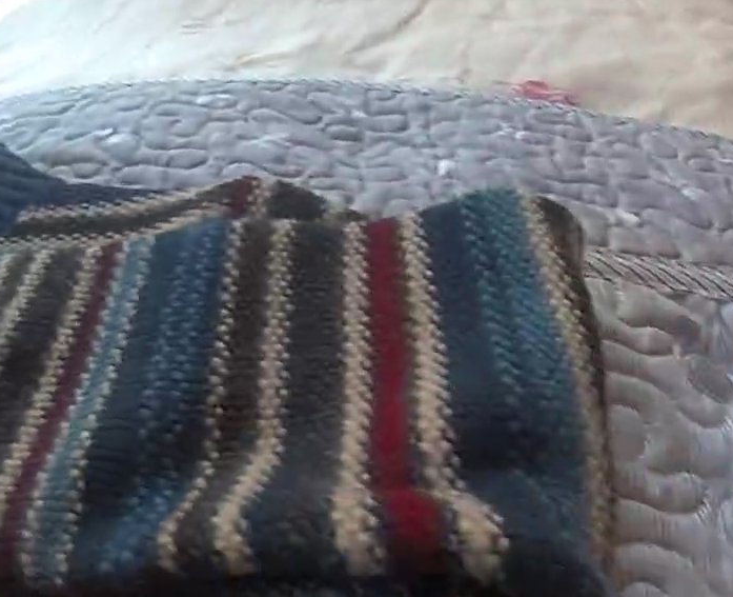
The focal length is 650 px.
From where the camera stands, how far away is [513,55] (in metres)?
0.43

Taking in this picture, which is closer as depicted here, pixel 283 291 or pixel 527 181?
pixel 283 291

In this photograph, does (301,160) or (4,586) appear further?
(301,160)

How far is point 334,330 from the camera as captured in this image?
7.91 inches

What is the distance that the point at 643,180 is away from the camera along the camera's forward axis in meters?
0.32

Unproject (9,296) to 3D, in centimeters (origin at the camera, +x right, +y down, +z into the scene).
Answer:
(-14.1, -0.7, 23.2)

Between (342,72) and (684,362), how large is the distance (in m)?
0.29

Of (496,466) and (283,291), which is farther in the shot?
(283,291)

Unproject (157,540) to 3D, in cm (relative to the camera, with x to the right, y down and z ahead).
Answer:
(-5.3, 6.0, 14.9)

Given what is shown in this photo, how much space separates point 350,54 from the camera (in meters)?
0.43

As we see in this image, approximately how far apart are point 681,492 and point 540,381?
0.07m

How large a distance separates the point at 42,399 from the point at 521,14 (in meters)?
0.46

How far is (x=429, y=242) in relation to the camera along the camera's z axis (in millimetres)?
224

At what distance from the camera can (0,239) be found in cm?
26.7

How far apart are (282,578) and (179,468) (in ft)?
0.15

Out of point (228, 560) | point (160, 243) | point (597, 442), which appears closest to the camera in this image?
point (228, 560)

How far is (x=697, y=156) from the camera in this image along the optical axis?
0.34m

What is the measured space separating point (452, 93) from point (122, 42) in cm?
26.9

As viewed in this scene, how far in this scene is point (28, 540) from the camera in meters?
0.16

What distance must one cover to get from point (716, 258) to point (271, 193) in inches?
7.87

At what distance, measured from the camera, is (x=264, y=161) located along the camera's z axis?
12.58 inches

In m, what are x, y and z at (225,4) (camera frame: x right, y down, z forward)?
(-0.112, -0.259, 0.509)

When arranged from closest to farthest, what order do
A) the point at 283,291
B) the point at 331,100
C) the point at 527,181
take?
the point at 283,291
the point at 527,181
the point at 331,100
